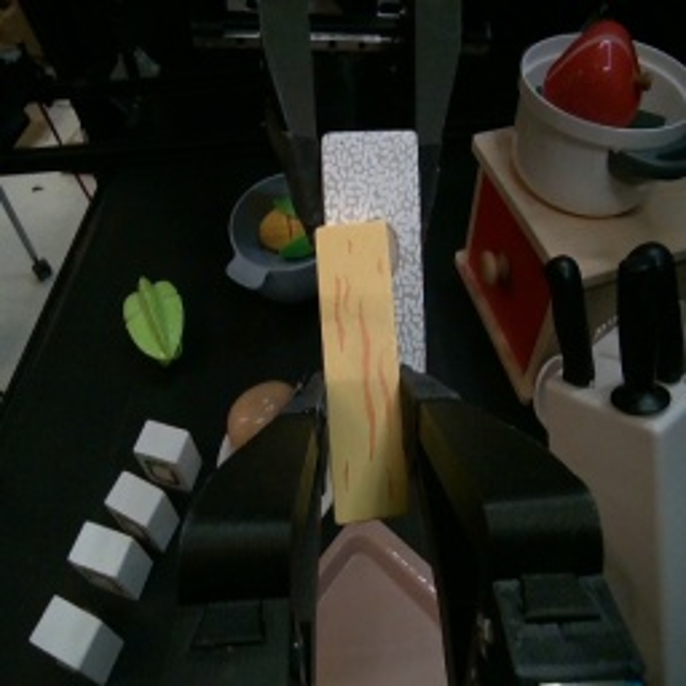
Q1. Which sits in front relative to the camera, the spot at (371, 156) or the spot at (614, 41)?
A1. spot at (371, 156)

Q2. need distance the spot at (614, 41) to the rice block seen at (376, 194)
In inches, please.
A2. 10.4

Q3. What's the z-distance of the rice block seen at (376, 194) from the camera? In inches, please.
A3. 5.5

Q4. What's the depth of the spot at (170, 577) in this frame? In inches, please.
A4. 12.5

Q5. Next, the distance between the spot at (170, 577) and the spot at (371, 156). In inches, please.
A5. 11.3

